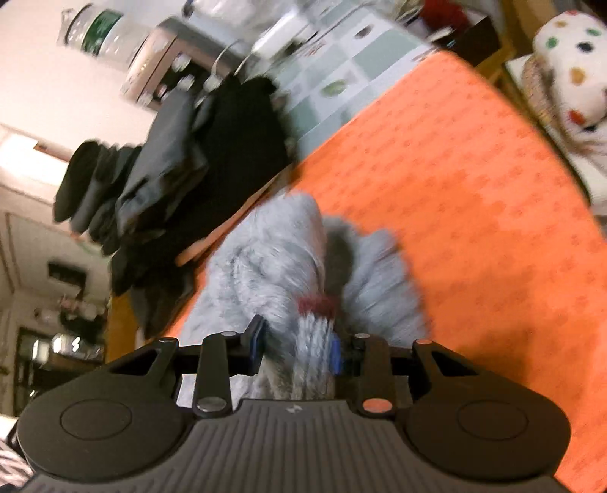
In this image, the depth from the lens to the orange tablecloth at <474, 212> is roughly 19.4 centimeters.
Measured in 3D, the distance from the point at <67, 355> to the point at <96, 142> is 453.9 centimeters.
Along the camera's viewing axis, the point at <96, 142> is 50.5 centimeters out.
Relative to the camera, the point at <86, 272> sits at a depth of 319.7 centimeters.
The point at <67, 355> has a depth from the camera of 315.8 centimeters.
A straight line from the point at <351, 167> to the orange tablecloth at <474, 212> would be 15.9 centimeters long.
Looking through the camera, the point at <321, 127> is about 38.4 centimeters away.
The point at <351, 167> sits 31.4 centimeters from the camera.
